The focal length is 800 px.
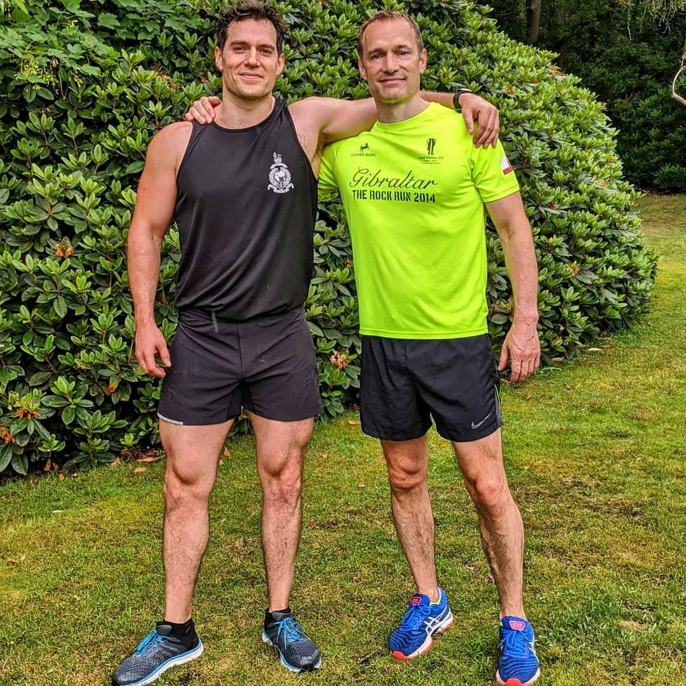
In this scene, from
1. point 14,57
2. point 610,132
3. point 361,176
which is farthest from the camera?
point 610,132

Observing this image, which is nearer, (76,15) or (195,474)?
(195,474)

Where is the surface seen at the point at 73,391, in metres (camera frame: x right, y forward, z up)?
(-1.60, 4.77, -0.29)

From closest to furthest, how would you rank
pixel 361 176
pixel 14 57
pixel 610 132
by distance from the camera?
pixel 361 176 < pixel 14 57 < pixel 610 132

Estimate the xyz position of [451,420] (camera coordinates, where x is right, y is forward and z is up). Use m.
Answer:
(0.40, 2.94, -0.28)

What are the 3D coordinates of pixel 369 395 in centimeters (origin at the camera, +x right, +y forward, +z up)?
(10, 309, -20)

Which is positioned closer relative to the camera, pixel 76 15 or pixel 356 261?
pixel 356 261

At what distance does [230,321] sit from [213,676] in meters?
1.37

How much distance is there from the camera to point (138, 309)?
3.03 m

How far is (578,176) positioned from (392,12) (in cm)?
441

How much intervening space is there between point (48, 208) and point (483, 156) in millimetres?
2940

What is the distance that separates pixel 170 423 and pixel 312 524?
1495mm

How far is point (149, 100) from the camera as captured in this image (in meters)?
5.14

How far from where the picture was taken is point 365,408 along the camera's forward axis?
3102 mm

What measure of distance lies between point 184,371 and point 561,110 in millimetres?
5848

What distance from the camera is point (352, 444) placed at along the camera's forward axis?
17.4 feet

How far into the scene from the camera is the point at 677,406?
5.64 metres

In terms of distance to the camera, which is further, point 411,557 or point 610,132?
point 610,132

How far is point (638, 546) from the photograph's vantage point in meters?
3.85

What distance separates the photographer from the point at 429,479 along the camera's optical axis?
4.71 metres

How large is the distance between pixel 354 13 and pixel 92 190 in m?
2.54

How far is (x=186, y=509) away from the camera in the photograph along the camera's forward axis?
3.06 metres

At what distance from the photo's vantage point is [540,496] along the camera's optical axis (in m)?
4.44
